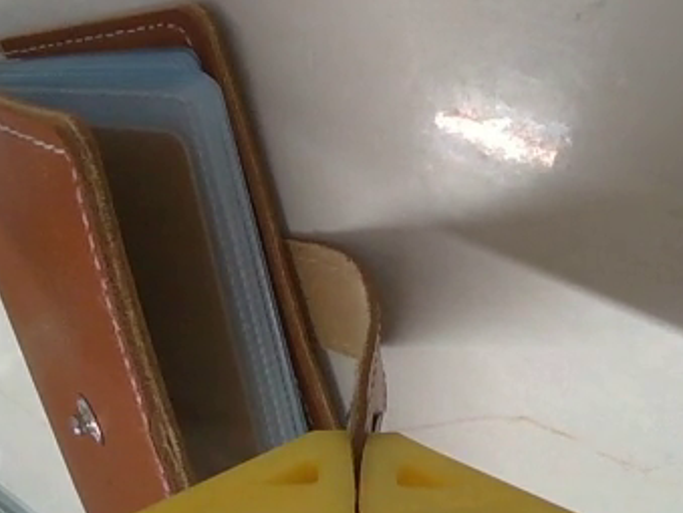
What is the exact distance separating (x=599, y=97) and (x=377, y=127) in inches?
1.28

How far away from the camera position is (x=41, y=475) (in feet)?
0.825

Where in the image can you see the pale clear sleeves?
(230, 250)

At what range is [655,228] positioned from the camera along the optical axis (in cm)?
9.6

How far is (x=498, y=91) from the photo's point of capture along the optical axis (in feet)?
0.324

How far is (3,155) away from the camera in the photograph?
0.113 metres

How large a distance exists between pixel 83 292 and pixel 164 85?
3.1cm

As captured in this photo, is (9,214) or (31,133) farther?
(9,214)

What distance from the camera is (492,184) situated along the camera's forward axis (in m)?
0.106

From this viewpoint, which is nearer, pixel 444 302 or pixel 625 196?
pixel 625 196

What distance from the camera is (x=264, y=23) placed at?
0.114 meters

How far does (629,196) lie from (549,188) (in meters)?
0.010

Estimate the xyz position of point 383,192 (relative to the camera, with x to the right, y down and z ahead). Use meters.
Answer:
(0.006, -0.010, 0.117)

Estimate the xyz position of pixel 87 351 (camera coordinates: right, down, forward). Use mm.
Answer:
(-36, 13, 115)

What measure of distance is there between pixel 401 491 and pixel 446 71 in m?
0.053

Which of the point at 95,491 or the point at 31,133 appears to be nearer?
the point at 31,133

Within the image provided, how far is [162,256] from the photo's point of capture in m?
0.111

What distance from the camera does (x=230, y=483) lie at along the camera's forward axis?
0.258 feet
